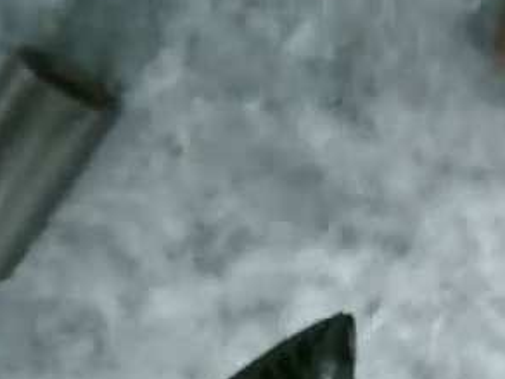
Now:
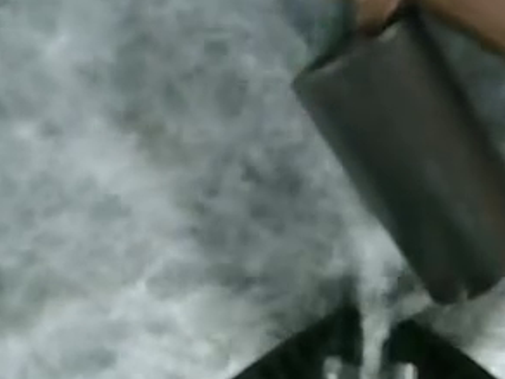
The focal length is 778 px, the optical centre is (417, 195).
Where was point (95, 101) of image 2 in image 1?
[309, 91]
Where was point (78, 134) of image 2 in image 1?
[292, 114]
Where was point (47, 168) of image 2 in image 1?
[264, 139]
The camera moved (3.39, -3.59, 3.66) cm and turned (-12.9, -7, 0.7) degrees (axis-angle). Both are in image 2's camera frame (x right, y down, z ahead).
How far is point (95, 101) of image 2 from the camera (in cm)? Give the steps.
Match in image 1: (309, 91)
Lens distortion: small
Corrected for the turn = (309, 91) rotated by (12.9, 7, -0.7) degrees = (399, -93)
Parallax in x = 399 − 95 = 304 px
Pixels from centre = 399 − 417 = -18 px
Depth = (focal length × move right − pixels from centre × move ahead) / parallax = (778 × 3.39 − (-18) × 3.66) / 304 = (2637.42 − (-65.88)) / 304 = 2703.3 / 304 = 8.9 cm
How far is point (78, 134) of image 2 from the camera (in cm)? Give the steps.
Match in image 1: (292, 114)
Lens distortion: small
Corrected for the turn = (292, 114) rotated by (12.9, 7, -0.7) degrees = (383, -67)
Parallax in x = 383 − 78 = 305 px
Pixels from centre = 383 − 417 = -34 px
Depth = (focal length × move right − pixels from centre × move ahead) / parallax = (778 × 3.39 − (-34) × 3.66) / 305 = (2637.42 − (-124.44)) / 305 = 2761.86 / 305 = 9.1 cm
